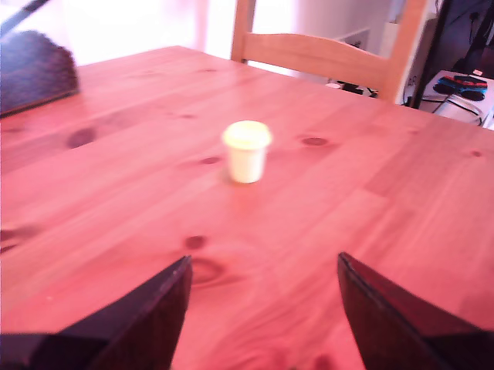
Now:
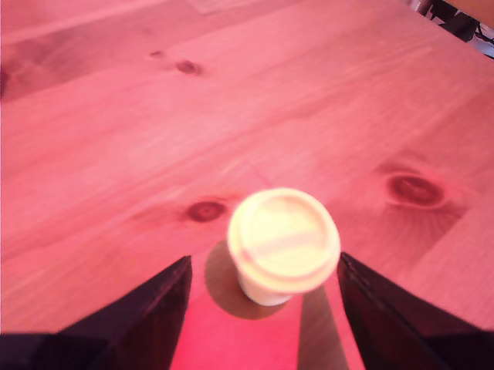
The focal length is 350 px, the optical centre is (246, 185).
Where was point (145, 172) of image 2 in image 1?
[177, 152]
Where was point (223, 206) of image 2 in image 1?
[219, 157]
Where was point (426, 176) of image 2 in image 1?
[319, 136]
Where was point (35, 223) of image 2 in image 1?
[131, 172]
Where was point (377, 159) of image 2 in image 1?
[293, 134]
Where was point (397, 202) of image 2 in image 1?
[306, 146]
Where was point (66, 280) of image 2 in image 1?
[152, 186]
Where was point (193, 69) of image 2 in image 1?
[190, 116]
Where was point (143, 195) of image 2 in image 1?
[178, 159]
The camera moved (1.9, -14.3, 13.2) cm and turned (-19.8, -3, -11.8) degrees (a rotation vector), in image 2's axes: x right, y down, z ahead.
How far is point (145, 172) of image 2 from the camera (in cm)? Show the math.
Match in image 1: (177, 152)
Lens distortion: small
With the camera's turn undone = (177, 152) rotated by (19.8, 3, 11.8) degrees = (212, 9)
Parallax in y = 9 − 172 = -163 px
Pixels from centre = 9 − 185 = -176 px
Depth = (focal length × move down − pixels from centre × move ahead) ÷ parallax = (350 × (-14.3) − (-176) × 13.2) ÷ (-163) = (-5005 − (-2323.2)) ÷ (-163) = -2681.8 ÷ (-163) = 16.5 cm
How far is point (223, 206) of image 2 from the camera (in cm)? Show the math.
Match in image 1: (219, 157)
Lens distortion: small
With the camera's turn undone = (219, 157) rotated by (19.8, 3, 11.8) degrees = (256, 24)
Parallax in y = 24 − 206 = -182 px
Pixels from centre = 24 − 185 = -161 px
Depth = (focal length × move down − pixels from centre × move ahead) ÷ parallax = (350 × (-14.3) − (-161) × 13.2) ÷ (-182) = (-5005 − (-2125.2)) ÷ (-182) = -2879.8 ÷ (-182) = 15.8 cm
